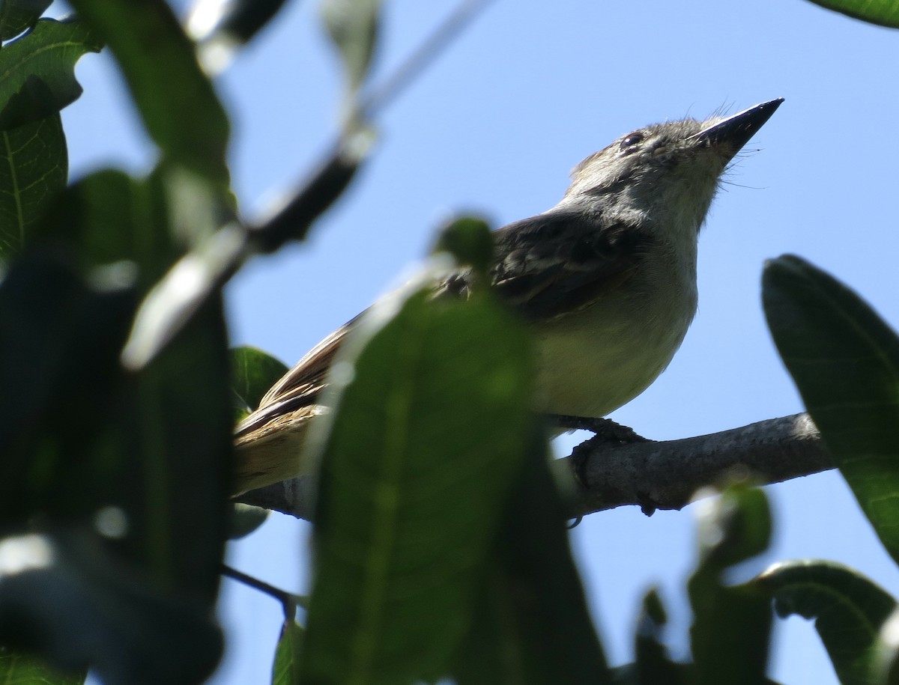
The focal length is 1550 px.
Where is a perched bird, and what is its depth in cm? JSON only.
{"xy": [567, 283], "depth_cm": 39.7}
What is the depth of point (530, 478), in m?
0.183
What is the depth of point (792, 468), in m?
0.276
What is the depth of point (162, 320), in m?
0.176
